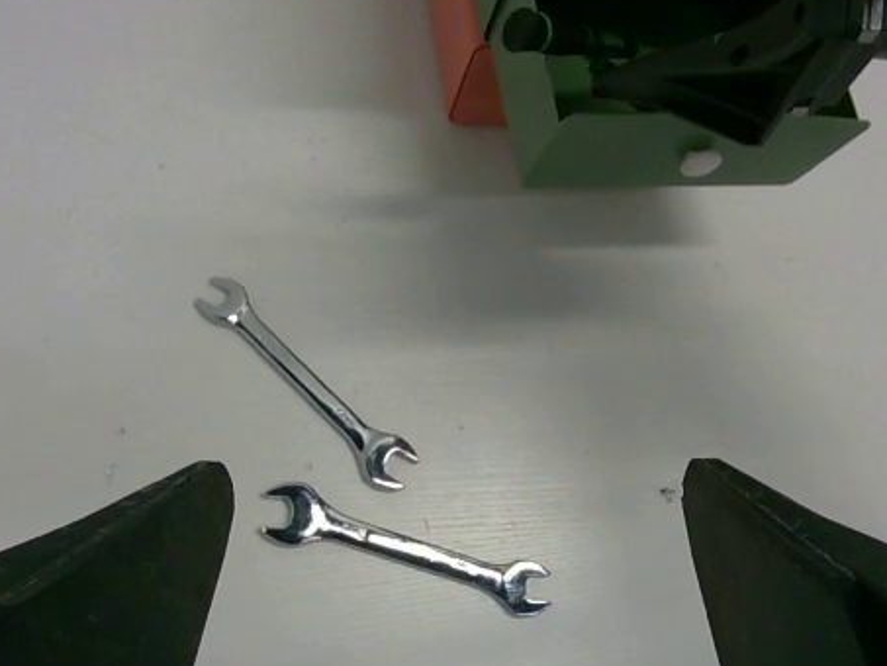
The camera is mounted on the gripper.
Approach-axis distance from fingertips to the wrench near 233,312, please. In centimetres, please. Approx. 20.8cm.
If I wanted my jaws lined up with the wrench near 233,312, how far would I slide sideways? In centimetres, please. About 12.8cm left.
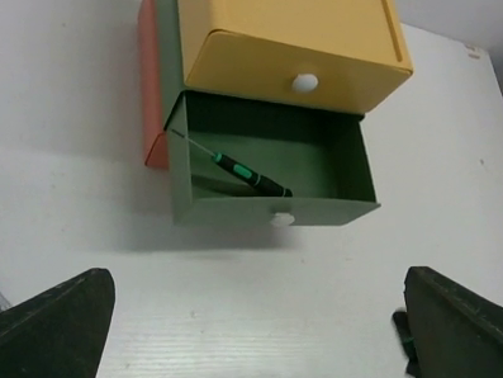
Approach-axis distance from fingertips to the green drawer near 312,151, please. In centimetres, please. Approx. 32.4cm.
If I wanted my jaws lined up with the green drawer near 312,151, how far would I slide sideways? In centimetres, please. About 4.5cm right.
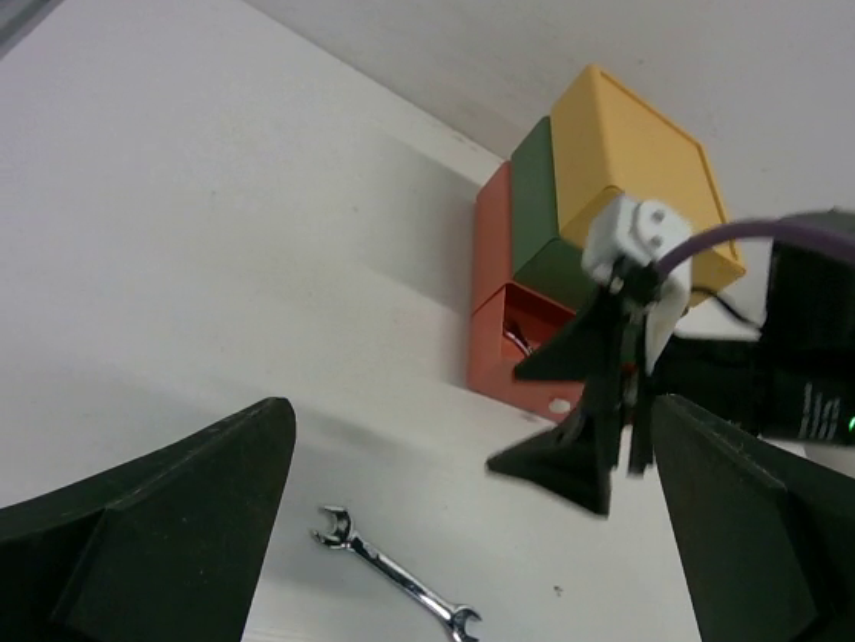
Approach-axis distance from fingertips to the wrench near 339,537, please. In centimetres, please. Approx. 8.4cm.
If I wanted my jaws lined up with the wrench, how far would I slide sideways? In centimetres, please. About 10.7cm left.
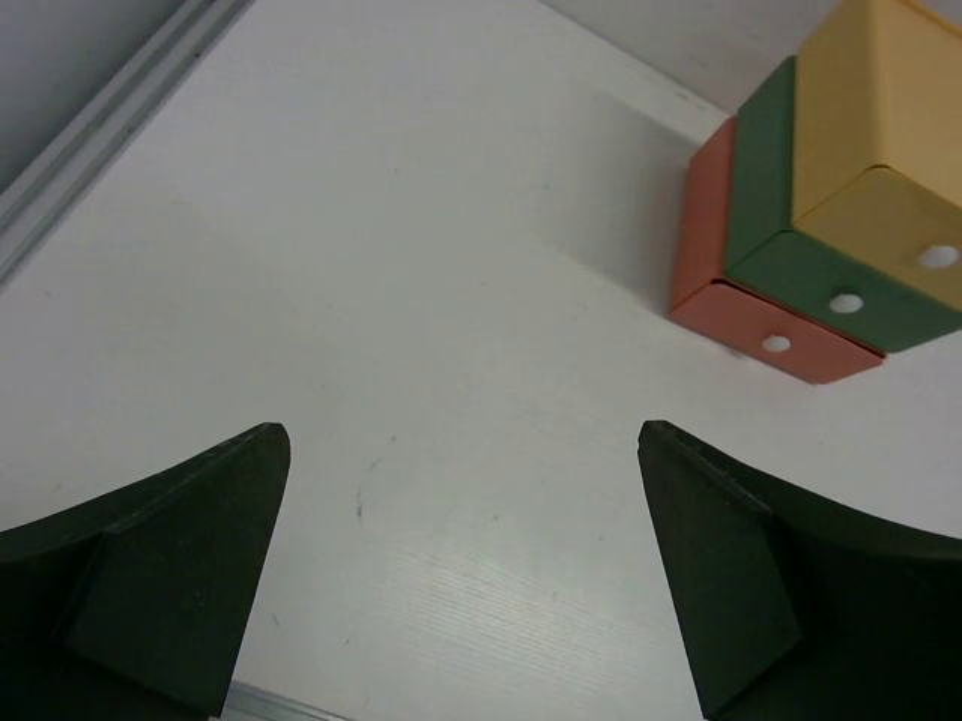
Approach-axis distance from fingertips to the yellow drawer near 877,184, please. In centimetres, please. Approx. 23.5cm.
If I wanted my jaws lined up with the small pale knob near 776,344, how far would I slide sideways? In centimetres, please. About 26.1cm right.
